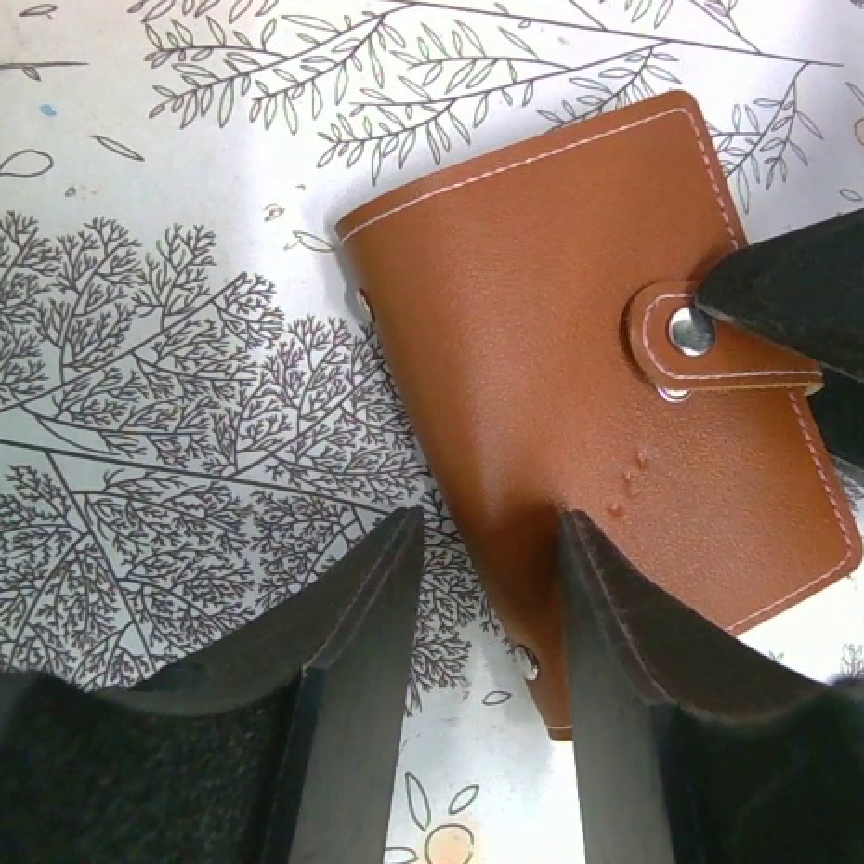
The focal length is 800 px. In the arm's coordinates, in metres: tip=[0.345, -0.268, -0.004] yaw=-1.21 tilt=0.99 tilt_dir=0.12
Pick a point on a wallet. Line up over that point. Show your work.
Wallet: pixel (597, 404)
Spot straight below the gripper: (488, 526)
Offset right in the picture ≈ 0.018 m
Offset up in the picture ≈ 0.023 m
Picture right, in the arm's axes = (cos(yaw), sin(yaw)) = (cos(-1.21), sin(-1.21)) = (0.353, -0.936)
Picture up, in the arm's axes = (-sin(yaw), cos(yaw)) = (0.936, 0.353)
Move = offset right * picture right + offset up * picture up = 0.018 * (0.353, -0.936) + 0.023 * (0.936, 0.353) = (0.028, -0.009) m
New position = tip + move = (0.345, -0.268) + (0.028, -0.009) = (0.373, -0.277) m
Length of the move = sqrt(0.028^2 + (-0.009)^2) = 0.029 m
Lined up to begin with (within 0.02 m)? 0.029 >= 0.02, so no
